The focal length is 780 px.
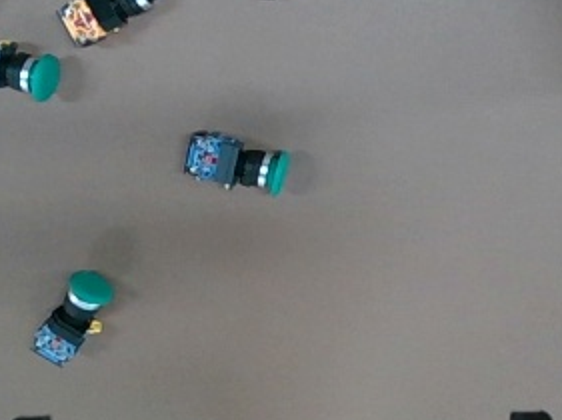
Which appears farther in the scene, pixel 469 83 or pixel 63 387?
pixel 63 387

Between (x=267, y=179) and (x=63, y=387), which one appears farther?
(x=63, y=387)

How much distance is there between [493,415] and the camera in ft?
2.261

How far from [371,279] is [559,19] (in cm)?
26.4

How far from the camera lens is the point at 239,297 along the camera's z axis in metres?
0.677

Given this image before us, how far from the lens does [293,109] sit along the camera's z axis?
628 mm

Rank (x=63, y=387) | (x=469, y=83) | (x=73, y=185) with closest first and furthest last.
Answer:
(x=469, y=83)
(x=73, y=185)
(x=63, y=387)

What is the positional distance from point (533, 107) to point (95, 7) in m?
0.354

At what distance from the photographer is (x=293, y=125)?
2.071ft

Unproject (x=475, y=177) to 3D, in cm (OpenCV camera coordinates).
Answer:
(16.1, -2.8, 63.1)

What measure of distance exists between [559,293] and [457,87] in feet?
0.653

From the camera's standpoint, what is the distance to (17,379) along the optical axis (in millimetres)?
715

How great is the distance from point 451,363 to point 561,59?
10.87 inches

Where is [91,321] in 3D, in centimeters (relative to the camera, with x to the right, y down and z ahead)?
(-15.8, 9.2, 67.3)

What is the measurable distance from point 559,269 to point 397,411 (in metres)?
0.190

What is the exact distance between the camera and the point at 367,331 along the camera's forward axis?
2.219 ft

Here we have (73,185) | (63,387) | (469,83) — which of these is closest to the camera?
(469,83)

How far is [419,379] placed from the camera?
685 mm

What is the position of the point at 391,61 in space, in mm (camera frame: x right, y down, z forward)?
(89, -120, 610)

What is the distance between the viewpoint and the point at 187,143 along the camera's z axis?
643 mm

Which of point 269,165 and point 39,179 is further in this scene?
point 39,179

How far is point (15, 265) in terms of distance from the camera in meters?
0.685

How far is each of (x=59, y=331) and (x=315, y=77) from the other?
29.9cm
